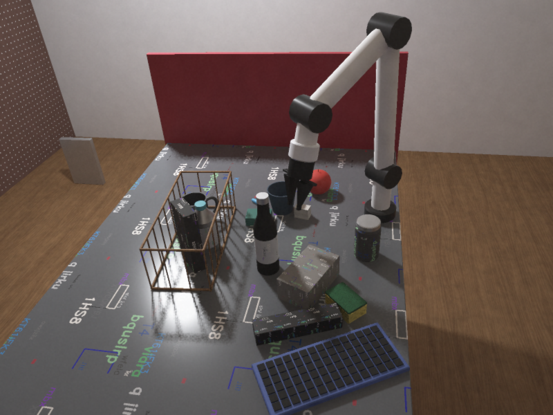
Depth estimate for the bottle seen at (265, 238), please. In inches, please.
45.0 inches

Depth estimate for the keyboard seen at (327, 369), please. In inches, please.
37.3 inches

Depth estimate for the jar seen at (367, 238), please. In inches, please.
46.6 inches

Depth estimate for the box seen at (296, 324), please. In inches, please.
40.3 inches

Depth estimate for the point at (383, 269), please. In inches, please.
47.6 inches

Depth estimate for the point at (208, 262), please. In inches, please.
50.0 inches

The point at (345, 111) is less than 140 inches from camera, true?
yes

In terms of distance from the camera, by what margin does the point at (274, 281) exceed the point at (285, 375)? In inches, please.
9.9 inches

